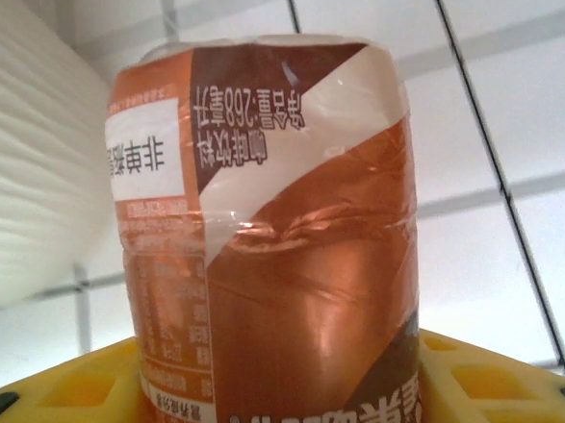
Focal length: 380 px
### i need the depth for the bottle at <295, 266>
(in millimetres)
57 mm

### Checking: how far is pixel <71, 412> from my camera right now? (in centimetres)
5.8 cm

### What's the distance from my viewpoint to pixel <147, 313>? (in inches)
2.5 in

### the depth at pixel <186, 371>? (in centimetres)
6.0 cm

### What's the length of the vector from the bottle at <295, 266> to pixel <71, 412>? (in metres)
0.042 m

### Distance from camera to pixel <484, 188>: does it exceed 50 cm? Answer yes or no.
no

